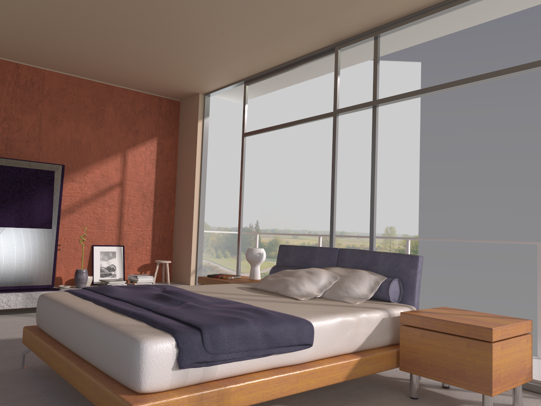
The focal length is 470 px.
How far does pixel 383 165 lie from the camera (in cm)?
2412

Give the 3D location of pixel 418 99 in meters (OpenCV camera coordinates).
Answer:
(7.71, -5.37, 24.38)

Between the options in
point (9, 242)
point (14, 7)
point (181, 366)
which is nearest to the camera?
point (181, 366)

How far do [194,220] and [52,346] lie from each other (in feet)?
13.4

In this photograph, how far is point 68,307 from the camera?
9.63 feet

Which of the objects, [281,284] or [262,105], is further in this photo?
[262,105]

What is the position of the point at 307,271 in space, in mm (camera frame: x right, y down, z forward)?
(306, 575, 3909)

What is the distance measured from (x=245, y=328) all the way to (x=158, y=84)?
5.16 meters

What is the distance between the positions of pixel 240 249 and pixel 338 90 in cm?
248

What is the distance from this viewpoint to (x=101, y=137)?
670 cm

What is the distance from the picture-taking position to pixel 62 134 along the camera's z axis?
6.36 m

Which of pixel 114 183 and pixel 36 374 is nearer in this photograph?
pixel 36 374

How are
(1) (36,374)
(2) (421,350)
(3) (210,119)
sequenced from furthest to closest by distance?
1. (3) (210,119)
2. (1) (36,374)
3. (2) (421,350)

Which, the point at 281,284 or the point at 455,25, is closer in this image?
the point at 281,284

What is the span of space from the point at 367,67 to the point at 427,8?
21.2m

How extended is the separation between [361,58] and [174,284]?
13.4 ft

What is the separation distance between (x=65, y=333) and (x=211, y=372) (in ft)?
3.55

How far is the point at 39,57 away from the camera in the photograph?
5848mm

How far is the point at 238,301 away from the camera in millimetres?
3370

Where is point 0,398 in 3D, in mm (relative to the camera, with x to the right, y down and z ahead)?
(-1642, 1192, 2852)

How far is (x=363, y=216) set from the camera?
943 inches

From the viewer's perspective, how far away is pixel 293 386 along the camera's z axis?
8.48 feet

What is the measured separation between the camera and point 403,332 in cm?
315
